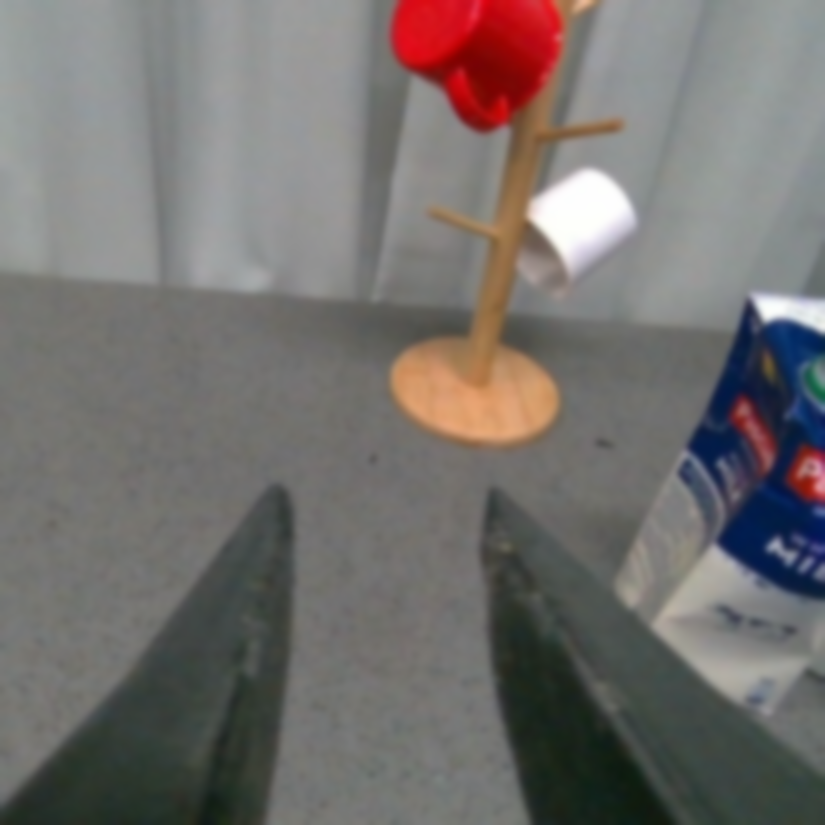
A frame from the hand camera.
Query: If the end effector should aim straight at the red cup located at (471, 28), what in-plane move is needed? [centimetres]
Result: 7.6 cm to the right / 2.0 cm up
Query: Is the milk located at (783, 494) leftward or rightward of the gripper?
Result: Right
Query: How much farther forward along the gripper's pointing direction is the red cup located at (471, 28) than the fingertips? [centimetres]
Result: Approx. 35.3 cm
